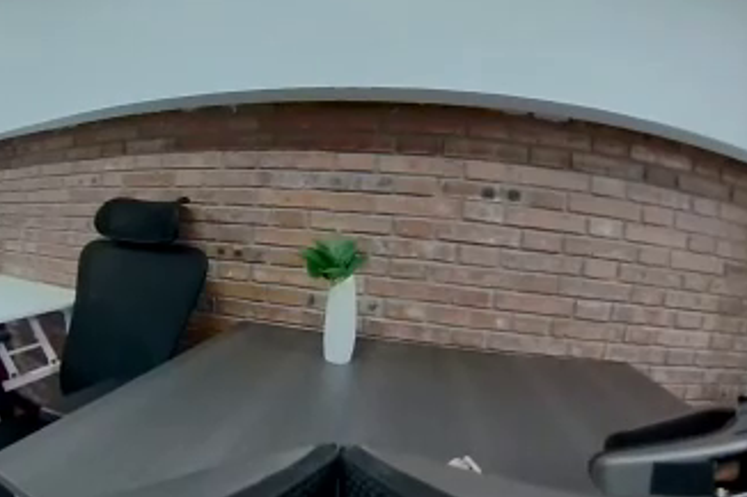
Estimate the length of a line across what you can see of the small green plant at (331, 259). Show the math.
Physical size: about 12.9 cm
Edges: (309, 274), (357, 243)
Apparent size = sqrt((357 - 309)^2 + (274 - 243)^2) = 57 px
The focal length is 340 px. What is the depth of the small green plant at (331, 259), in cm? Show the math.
Distance from the camera = focal length * physical size / apparent size = 340 * 12.9 / 57 = 76.9 cm
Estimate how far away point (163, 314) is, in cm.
93.3
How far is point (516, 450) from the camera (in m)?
0.48
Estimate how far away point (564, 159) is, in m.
0.84
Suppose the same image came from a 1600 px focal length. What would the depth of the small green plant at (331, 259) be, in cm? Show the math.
Distance from the camera = focal length * physical size / apparent size = 1600 * 12.9 / 57 = 362.1 cm
